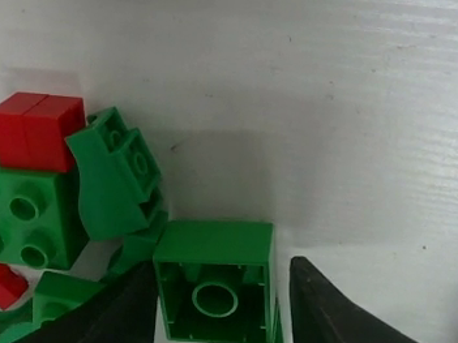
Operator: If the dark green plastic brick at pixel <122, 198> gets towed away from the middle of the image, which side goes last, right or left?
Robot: right
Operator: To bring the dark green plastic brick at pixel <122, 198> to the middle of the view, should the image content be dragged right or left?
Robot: right
